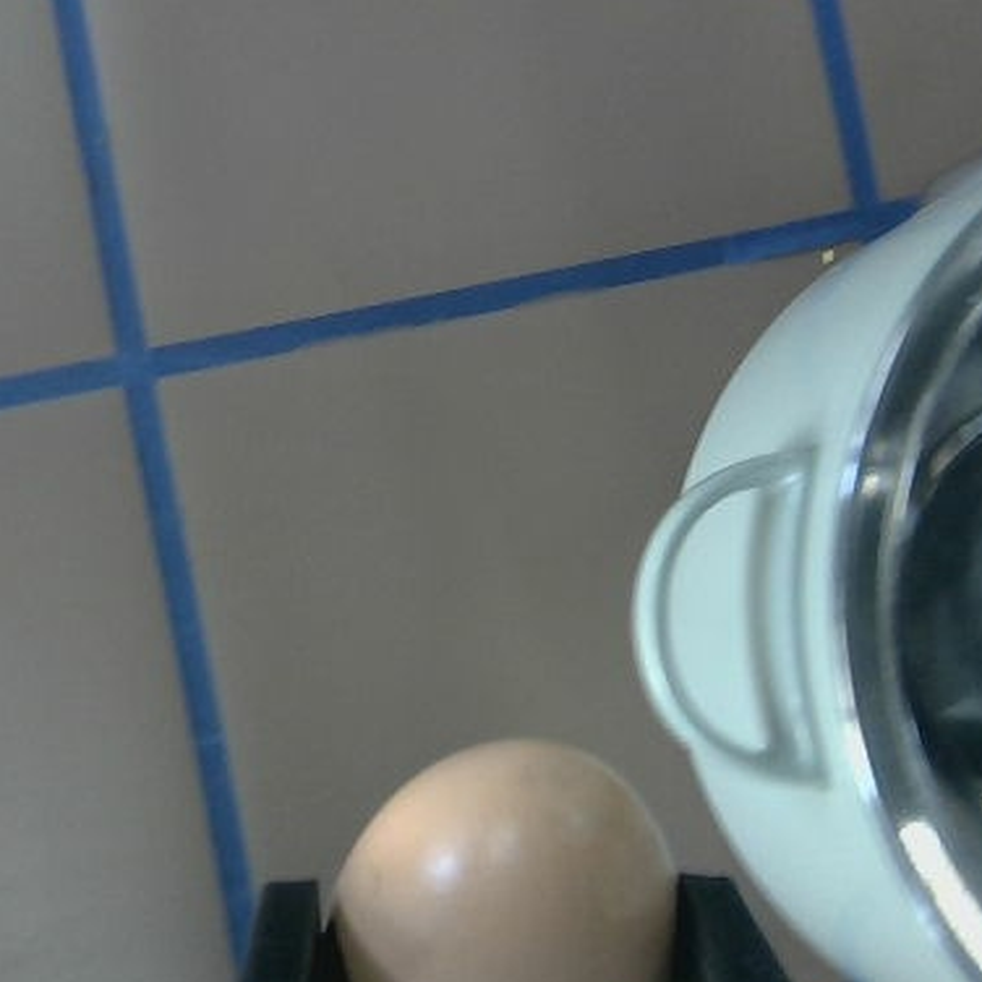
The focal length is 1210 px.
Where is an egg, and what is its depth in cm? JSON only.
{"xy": [502, 904], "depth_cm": 14.0}
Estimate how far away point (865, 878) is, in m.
0.27
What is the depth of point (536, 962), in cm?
13.8
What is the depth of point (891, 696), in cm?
26.2
